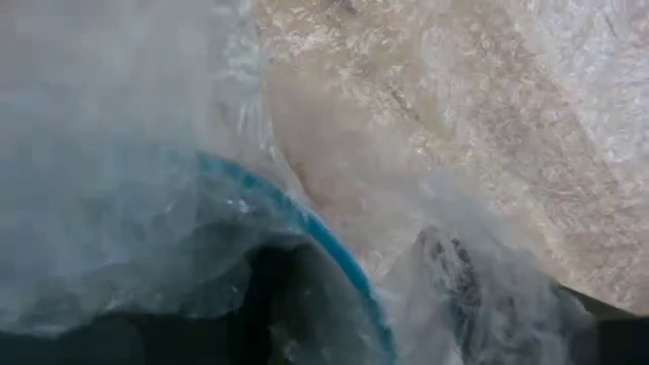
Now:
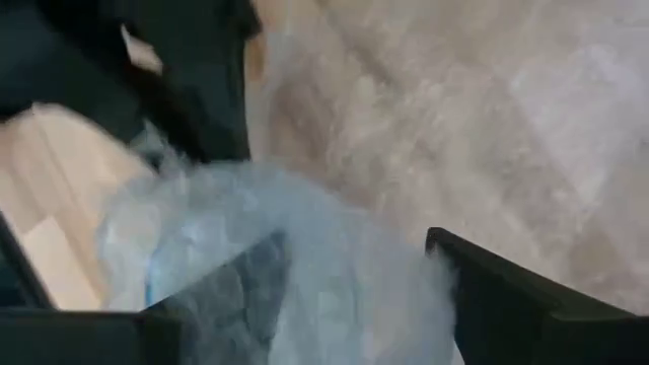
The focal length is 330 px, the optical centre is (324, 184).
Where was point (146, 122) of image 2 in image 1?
moved
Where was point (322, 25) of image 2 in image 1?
out of view
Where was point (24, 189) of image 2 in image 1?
out of view
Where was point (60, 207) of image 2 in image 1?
out of view
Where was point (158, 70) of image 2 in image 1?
out of view
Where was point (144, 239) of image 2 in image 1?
moved
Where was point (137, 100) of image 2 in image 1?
moved
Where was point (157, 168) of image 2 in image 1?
moved
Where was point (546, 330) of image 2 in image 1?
on the gripper
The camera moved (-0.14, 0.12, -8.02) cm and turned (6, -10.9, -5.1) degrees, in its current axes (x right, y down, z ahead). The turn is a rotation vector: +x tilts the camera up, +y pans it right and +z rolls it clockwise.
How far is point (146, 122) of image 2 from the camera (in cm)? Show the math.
Match in image 1: it moved, so can't triangulate
Estimated depth ≈ 9.3 cm
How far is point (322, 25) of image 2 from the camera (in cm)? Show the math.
Match in image 1: out of view, so can't triangulate
Estimated depth ≈ 21.9 cm
